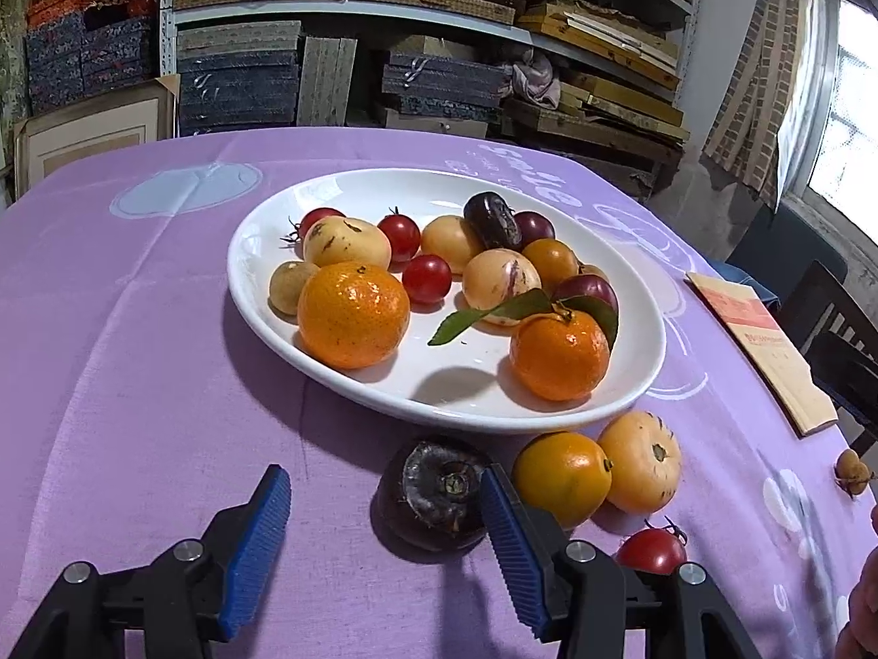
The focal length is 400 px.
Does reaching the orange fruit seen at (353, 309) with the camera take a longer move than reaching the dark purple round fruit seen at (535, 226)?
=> No
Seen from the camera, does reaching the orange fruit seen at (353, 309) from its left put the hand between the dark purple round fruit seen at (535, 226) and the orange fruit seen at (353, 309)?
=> No
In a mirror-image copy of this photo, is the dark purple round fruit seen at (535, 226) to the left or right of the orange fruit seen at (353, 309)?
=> Left
